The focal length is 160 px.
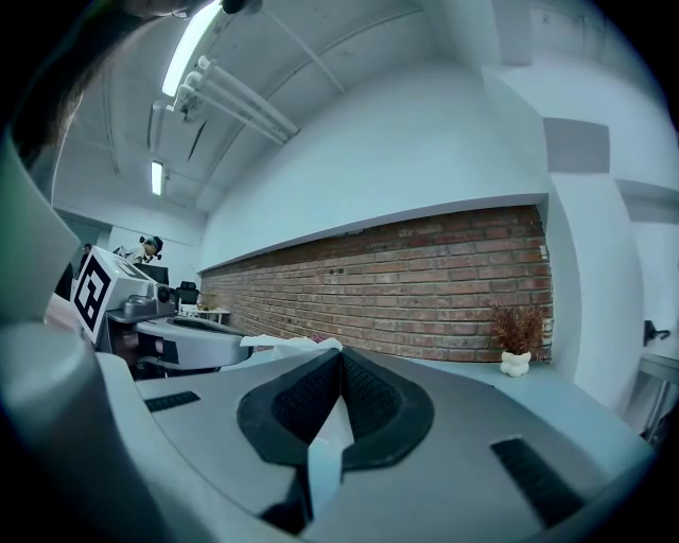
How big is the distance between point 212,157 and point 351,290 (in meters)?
3.59

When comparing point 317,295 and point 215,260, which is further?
point 215,260

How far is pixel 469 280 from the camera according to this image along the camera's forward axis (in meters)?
0.59

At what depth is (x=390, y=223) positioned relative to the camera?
2.756 ft

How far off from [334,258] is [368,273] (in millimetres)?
261

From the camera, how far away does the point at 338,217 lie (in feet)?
2.88

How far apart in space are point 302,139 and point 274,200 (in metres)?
0.72

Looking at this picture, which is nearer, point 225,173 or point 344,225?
point 344,225

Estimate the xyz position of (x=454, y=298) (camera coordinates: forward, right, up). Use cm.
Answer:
(61.3, 49.3, -12.3)

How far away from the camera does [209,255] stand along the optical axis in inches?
104.95

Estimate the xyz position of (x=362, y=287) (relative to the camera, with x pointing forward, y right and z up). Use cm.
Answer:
(87.7, 11.3, -9.6)

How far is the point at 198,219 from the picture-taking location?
11.404 feet

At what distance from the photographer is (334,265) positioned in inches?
39.81

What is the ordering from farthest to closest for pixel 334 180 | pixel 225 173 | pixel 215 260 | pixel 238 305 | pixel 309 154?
1. pixel 225 173
2. pixel 215 260
3. pixel 238 305
4. pixel 309 154
5. pixel 334 180

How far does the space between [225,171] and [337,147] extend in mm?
2835

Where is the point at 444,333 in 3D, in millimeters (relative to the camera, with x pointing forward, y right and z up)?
(611, 449, -278)

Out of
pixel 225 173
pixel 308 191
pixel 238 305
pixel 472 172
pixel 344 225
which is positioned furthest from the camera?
pixel 225 173

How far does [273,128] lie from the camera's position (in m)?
1.35

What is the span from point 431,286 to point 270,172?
1961mm

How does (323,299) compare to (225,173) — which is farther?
(225,173)

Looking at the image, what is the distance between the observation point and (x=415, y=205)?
64.2cm

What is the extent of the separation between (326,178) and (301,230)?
396 millimetres

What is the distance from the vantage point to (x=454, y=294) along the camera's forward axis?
61.6 centimetres
